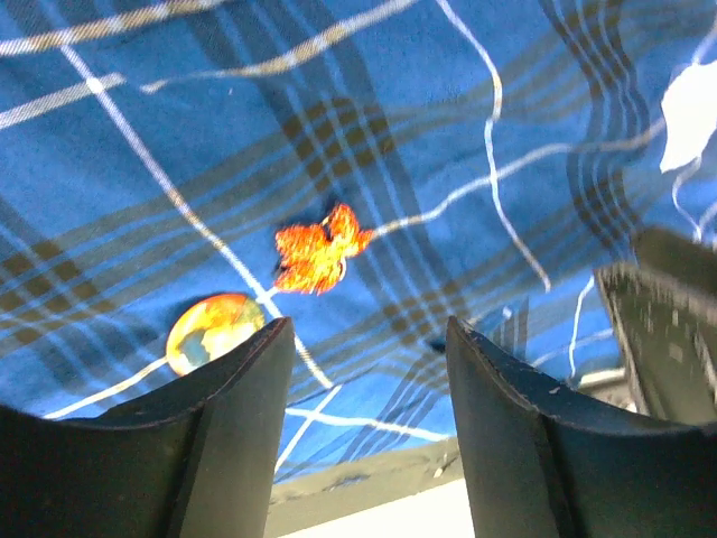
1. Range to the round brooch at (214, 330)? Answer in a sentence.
Seen from the camera, the round brooch at (214, 330) lies at a depth of 187 mm.
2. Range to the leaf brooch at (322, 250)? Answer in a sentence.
Seen from the camera, the leaf brooch at (322, 250) lies at a depth of 187 mm.
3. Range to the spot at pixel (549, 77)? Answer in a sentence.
Seen from the camera, the spot at pixel (549, 77) lies at a depth of 160 mm.
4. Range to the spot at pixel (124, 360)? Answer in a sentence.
Seen from the camera, the spot at pixel (124, 360) lies at a depth of 179 mm.
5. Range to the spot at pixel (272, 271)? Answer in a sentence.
Seen from the camera, the spot at pixel (272, 271) lies at a depth of 185 mm.
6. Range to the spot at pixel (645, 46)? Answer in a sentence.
Seen from the camera, the spot at pixel (645, 46) lies at a depth of 190 mm.
